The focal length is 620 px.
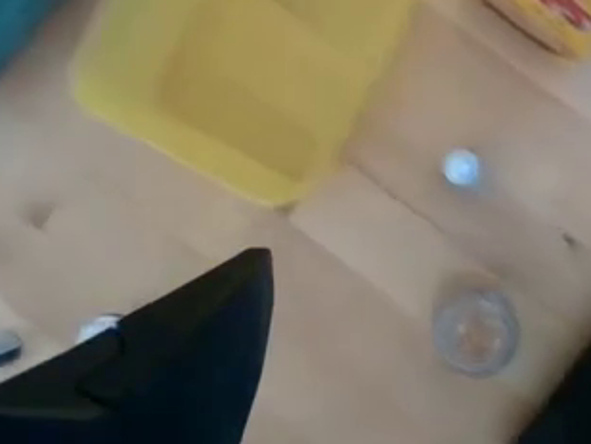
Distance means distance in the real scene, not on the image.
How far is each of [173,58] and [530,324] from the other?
24.9 centimetres

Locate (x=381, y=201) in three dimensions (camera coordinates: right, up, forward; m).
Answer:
(0.048, 0.011, 0.340)

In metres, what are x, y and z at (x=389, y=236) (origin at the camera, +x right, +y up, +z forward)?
(0.052, -0.008, 0.340)

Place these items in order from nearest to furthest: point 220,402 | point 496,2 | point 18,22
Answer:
point 220,402 → point 496,2 → point 18,22

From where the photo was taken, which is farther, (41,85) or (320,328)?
(41,85)

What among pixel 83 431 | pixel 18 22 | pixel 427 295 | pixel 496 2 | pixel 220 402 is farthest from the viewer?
pixel 18 22

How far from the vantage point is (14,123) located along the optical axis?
0.39 meters

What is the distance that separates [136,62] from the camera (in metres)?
0.37

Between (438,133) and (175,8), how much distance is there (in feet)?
0.55

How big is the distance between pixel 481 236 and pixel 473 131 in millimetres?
57

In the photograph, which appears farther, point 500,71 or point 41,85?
point 41,85

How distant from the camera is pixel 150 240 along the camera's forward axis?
37.5cm

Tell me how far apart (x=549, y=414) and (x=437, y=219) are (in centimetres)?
11.4

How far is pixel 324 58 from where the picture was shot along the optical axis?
1.121 ft

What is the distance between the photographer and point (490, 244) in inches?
12.86

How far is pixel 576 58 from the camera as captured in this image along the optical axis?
28.7cm

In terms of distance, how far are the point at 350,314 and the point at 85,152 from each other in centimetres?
18.0

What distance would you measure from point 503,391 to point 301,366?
112mm

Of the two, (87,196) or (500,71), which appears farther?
(87,196)

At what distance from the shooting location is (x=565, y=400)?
300mm

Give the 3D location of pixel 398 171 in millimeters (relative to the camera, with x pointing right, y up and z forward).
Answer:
(57, 28, 336)

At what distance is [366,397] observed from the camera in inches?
13.78

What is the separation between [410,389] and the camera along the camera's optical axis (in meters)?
0.34
